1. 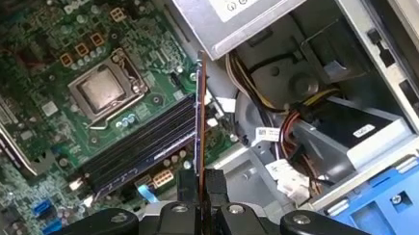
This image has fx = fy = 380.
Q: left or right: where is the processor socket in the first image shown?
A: left
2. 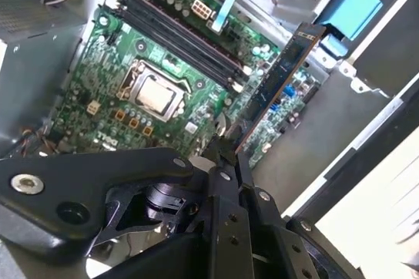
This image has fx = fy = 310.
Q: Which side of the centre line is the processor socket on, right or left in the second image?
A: left
